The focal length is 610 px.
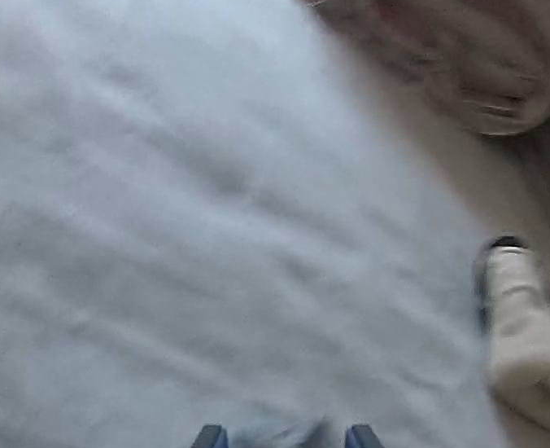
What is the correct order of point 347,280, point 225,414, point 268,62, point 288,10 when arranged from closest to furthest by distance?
point 225,414, point 347,280, point 268,62, point 288,10

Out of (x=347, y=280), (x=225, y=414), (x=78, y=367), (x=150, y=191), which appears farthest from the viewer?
(x=347, y=280)

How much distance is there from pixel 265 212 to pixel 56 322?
190mm

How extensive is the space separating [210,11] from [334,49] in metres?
0.24

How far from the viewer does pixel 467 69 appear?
940mm

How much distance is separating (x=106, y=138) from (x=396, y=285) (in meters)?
0.24

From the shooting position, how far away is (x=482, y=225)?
671mm

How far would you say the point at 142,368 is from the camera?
0.25 metres

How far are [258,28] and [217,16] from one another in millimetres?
65

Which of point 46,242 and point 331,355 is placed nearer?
point 46,242

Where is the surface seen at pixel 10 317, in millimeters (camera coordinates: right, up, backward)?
(-106, -35, -225)

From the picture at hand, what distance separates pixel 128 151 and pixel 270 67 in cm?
27.4

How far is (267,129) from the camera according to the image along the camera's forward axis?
48.8 centimetres

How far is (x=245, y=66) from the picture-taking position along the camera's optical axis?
55.4 centimetres

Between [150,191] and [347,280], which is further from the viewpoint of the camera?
[347,280]

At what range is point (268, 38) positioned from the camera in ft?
2.12

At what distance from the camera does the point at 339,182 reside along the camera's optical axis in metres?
0.51

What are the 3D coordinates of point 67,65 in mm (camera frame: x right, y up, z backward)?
(-134, 105, -372)

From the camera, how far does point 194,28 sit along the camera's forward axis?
1.777 feet

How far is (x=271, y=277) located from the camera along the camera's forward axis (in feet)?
1.18

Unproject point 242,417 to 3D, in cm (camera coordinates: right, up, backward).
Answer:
(-1.5, -8.8, -27.0)

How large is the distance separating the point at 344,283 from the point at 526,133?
2.586ft

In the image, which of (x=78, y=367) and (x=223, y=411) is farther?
(x=223, y=411)
